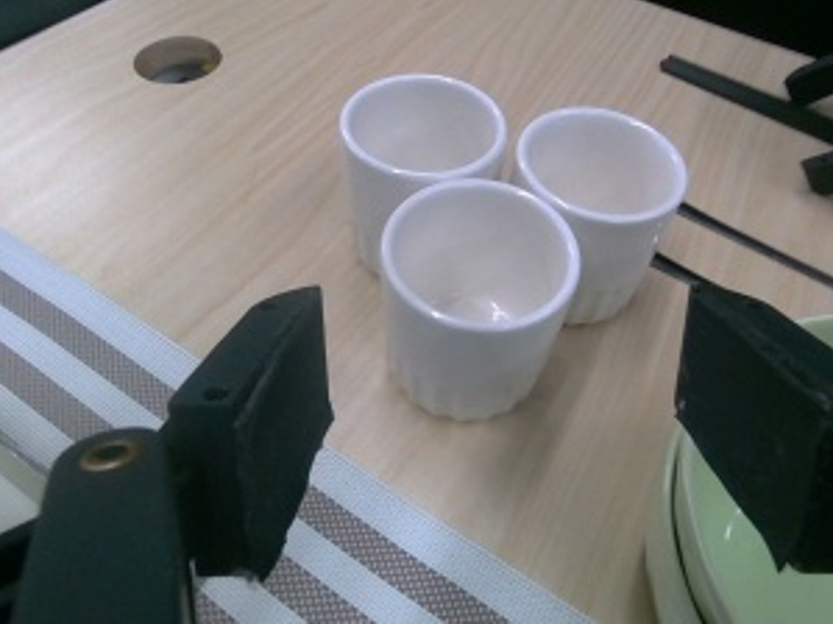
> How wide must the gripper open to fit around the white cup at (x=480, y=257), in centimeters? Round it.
It measures about 6 centimeters.
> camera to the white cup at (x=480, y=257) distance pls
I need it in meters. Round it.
I'd say 0.23 meters.
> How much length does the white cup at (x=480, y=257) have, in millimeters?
Probably 83 millimeters.
